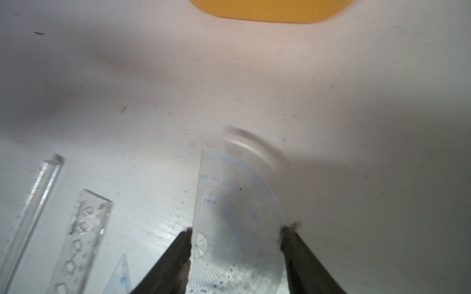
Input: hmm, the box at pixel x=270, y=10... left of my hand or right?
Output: Right.
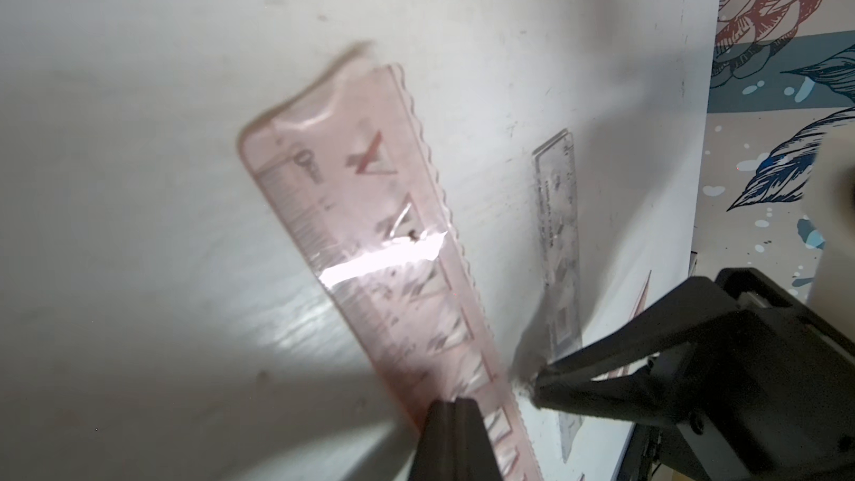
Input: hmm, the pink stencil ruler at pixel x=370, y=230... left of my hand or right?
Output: Left.
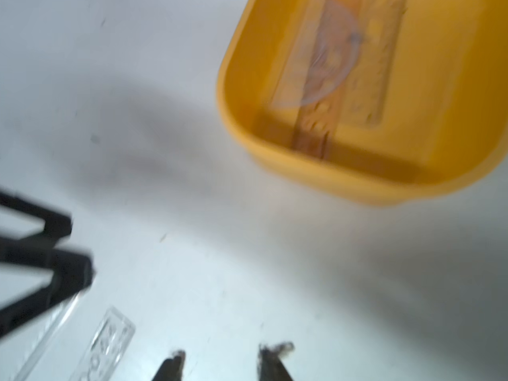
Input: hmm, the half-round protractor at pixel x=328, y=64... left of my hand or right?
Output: Right.
